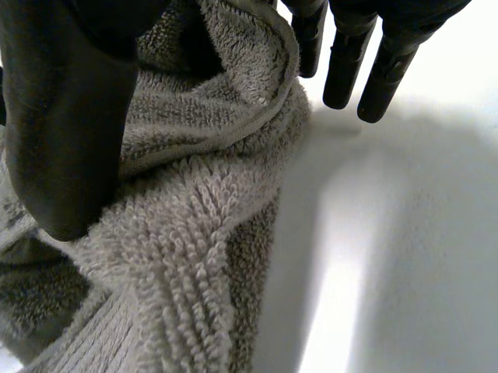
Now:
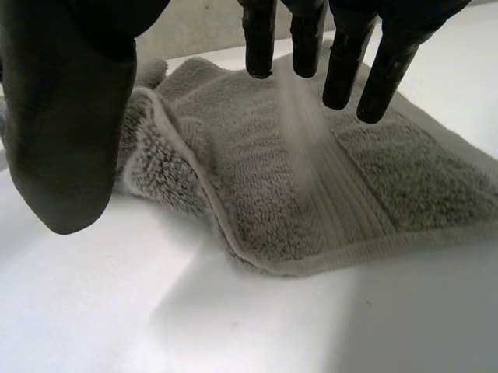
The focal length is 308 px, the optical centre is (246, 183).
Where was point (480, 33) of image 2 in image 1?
out of view
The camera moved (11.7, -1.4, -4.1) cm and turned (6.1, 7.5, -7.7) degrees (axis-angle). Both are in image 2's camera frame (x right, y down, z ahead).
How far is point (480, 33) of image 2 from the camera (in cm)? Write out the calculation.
Match in image 1: out of view, so can't triangulate
Estimated depth ≈ 42.6 cm
